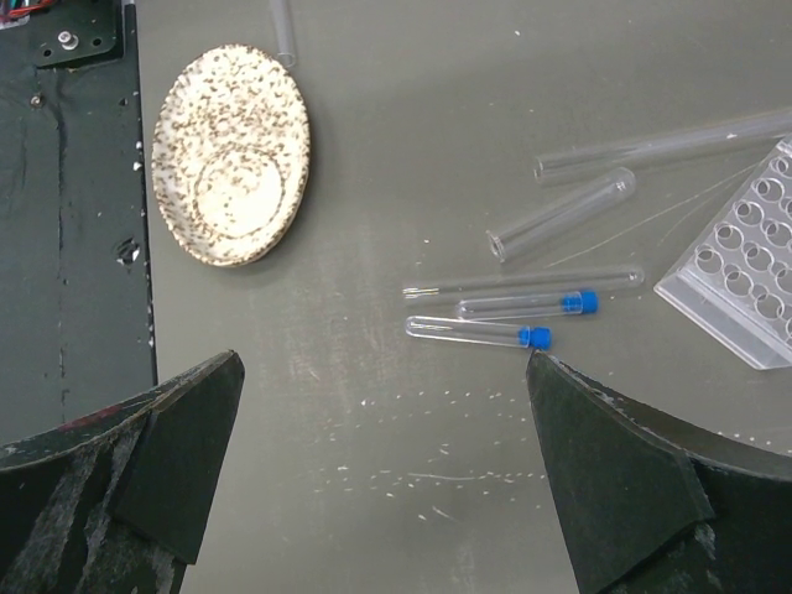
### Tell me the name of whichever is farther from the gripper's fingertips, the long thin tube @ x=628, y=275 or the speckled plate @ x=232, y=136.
the speckled plate

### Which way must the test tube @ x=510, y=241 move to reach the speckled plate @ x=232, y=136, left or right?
left

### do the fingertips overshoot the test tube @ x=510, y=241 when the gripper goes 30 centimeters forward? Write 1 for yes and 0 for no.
1

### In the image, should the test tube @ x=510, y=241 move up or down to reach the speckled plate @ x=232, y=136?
up

